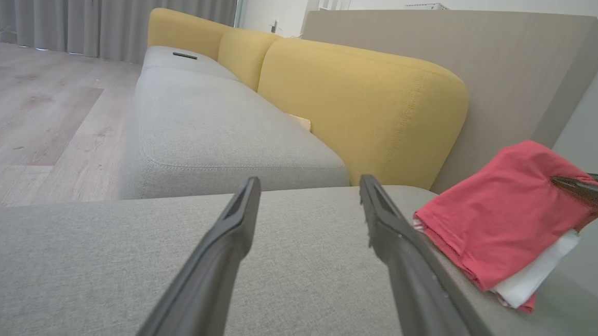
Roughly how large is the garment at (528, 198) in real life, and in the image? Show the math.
Physical span ≈ 19.8 cm
Edges: (448, 257), (575, 165)
Apparent span = sqrt((575 - 448)^2 + (257 - 165)^2) = 157 px
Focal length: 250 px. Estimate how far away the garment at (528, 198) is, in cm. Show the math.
Depth = focal length * physical span / apparent span = 250 * 19.8 / 157 = 31.5 cm
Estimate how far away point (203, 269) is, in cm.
6.4
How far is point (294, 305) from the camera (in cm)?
22.6
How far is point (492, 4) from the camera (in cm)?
98.5
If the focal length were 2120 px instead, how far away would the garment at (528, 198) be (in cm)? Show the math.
Depth = focal length * physical span / apparent span = 2120 * 19.8 / 157 = 267.4 cm
